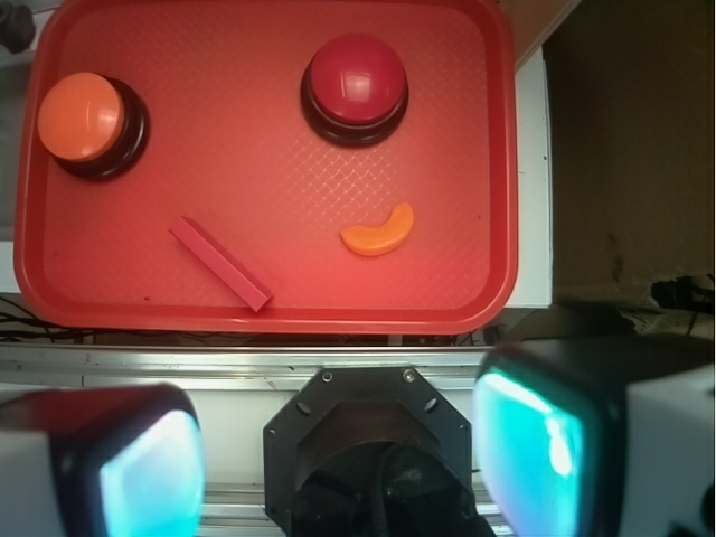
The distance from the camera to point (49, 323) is 29.0 cm.
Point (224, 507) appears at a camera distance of 28.0 cm.
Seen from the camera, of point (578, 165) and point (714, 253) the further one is point (578, 165).
